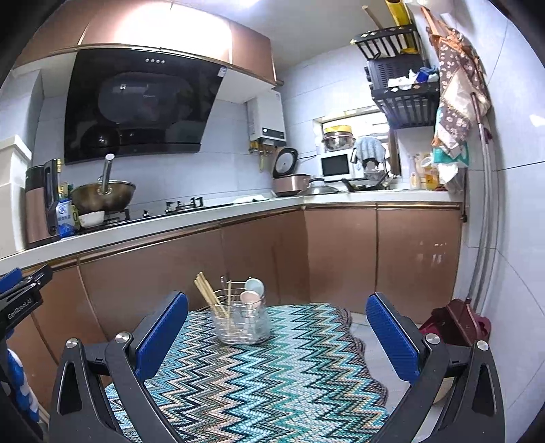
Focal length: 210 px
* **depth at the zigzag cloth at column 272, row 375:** 374 millimetres
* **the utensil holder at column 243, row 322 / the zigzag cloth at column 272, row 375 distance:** 149 millimetres
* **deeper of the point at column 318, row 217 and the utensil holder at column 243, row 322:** the point at column 318, row 217
